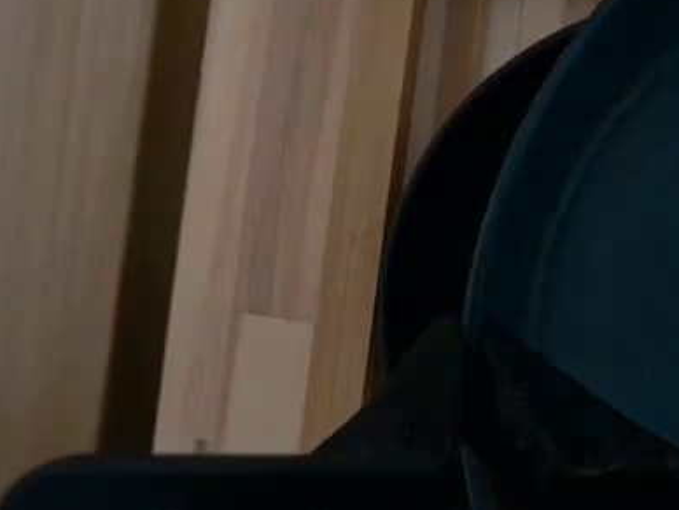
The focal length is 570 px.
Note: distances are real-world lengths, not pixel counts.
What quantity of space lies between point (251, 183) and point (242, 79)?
0.039 m

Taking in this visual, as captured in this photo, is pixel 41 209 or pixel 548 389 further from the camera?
pixel 41 209

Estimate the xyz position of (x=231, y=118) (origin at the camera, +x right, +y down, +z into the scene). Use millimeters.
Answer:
(-40, -51, 221)

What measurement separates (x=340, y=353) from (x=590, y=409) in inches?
5.83

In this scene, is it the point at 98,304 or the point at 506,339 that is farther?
the point at 98,304

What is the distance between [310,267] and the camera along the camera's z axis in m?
0.214

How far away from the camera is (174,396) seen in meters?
0.223

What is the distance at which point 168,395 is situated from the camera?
0.224 m

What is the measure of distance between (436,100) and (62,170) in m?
0.147

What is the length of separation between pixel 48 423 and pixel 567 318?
204mm

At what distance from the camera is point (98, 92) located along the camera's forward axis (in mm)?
232

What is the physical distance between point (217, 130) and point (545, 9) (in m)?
0.128

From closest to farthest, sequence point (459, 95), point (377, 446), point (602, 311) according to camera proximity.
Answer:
point (377, 446), point (602, 311), point (459, 95)

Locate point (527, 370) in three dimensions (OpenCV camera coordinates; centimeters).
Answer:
(2.7, 1.7, 7.9)

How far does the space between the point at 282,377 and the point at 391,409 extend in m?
0.150

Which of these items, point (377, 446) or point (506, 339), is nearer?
point (377, 446)

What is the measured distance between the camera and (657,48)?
109mm

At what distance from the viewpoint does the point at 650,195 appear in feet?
0.376

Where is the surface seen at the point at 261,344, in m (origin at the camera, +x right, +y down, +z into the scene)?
(-0.028, 0.033, 0.217)

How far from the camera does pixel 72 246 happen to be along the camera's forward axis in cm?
23.3

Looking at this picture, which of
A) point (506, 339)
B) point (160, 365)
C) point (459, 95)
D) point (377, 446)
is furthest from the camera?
point (160, 365)

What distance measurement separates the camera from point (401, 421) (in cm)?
6.6

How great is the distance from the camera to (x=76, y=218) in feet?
0.765
